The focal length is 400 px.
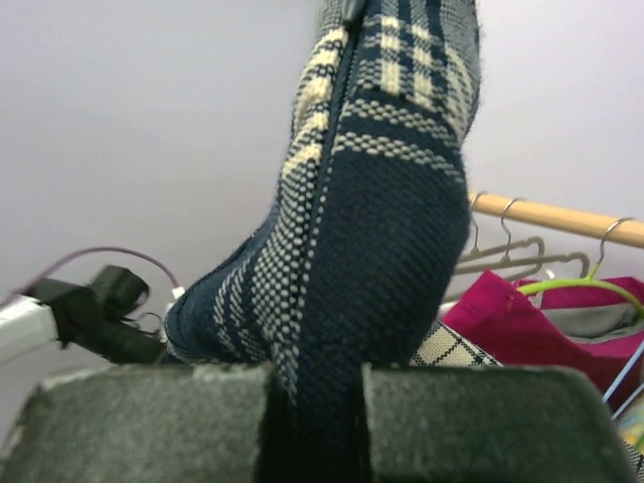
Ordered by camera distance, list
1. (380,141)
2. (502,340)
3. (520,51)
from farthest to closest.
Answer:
(520,51)
(502,340)
(380,141)

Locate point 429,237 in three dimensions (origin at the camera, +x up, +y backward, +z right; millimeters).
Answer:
(1, -65, 17)

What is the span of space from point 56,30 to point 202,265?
494 mm

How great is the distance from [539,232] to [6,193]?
881 millimetres

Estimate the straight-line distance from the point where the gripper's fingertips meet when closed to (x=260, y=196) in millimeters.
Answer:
818

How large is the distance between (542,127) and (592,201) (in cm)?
14.0

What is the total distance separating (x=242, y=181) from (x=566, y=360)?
71.0 centimetres

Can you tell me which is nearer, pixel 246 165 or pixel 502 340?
pixel 502 340

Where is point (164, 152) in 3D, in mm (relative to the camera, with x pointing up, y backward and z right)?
(185, -776, -319)

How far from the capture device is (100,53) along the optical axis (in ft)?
2.182

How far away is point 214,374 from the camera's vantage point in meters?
0.034

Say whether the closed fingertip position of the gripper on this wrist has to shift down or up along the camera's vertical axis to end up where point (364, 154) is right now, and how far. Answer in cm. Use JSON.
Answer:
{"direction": "up", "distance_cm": 3.5}

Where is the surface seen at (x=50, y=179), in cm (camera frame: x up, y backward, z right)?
(11.3, -66.6, -47.0)

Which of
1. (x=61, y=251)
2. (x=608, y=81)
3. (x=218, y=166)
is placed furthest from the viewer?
(x=218, y=166)

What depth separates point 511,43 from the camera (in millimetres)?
637

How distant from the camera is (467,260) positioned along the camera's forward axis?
57.2 centimetres

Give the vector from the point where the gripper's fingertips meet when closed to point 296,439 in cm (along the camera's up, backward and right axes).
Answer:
(-0.9, 9.2, -0.3)

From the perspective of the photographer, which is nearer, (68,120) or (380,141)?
(380,141)

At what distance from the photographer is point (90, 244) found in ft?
2.396

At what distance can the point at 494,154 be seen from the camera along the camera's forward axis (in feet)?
2.276

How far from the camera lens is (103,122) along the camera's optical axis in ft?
2.277

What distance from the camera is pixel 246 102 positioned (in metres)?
0.856

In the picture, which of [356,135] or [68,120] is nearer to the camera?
[356,135]

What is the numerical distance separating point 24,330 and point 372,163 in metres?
0.537

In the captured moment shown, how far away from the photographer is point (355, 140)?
0.218ft

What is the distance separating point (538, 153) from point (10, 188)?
86.3 centimetres

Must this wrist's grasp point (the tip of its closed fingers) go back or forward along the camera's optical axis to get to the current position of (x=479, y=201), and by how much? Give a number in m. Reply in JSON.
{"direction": "forward", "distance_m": 0.394}
